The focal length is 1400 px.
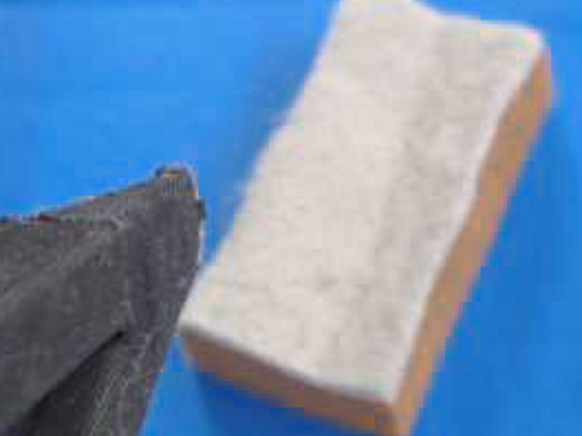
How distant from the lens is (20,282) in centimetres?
12.2

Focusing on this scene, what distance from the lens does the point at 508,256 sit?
1.160 feet

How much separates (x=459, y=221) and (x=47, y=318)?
0.218 metres

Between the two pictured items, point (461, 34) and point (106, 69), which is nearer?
point (461, 34)

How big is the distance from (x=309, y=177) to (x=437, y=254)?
3.7 cm

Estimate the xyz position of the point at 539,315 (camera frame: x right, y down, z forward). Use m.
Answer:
(0.061, 0.024, 0.344)

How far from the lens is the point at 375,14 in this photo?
0.359 meters

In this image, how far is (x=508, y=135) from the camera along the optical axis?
0.350 metres

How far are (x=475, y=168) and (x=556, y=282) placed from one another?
37 millimetres

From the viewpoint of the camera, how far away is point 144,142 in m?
0.384

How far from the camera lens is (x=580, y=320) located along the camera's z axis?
342 mm

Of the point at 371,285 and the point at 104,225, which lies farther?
the point at 371,285

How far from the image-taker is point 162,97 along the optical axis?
0.391 meters

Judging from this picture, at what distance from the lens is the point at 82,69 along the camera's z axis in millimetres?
399

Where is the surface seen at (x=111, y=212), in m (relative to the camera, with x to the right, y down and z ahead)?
(-0.018, -0.001, 0.145)

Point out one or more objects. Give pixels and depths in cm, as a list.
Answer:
- sponge (371, 203): 33.6 cm

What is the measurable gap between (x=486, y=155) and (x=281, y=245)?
5.5 cm

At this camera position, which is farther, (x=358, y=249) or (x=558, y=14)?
(x=558, y=14)
